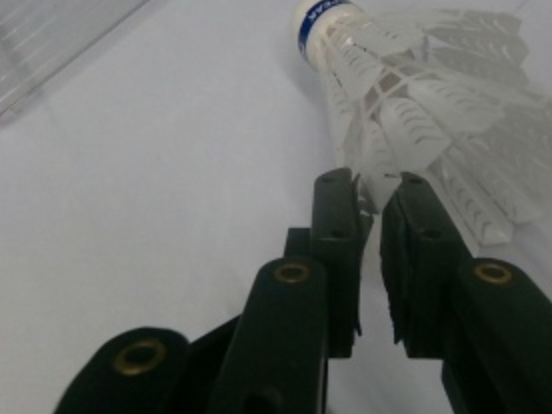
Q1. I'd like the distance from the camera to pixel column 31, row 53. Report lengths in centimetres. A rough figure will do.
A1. 21 cm

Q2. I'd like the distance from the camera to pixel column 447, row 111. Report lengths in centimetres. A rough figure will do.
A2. 10 cm

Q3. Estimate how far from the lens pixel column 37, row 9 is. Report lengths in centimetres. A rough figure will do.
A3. 22 cm

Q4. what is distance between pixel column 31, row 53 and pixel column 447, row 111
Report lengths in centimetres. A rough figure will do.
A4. 20 cm

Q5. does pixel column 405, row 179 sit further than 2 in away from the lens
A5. Yes

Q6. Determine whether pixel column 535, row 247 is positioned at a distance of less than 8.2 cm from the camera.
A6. No

